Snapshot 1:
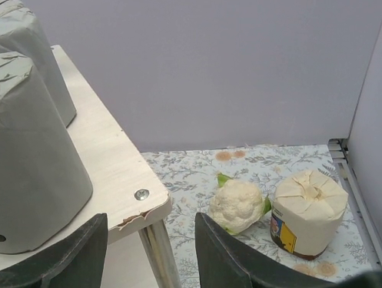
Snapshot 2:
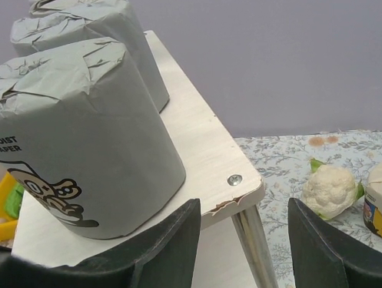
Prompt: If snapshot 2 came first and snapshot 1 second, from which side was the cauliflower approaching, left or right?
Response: right

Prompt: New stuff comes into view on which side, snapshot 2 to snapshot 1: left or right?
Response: right

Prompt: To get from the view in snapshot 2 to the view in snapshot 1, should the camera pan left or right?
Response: right

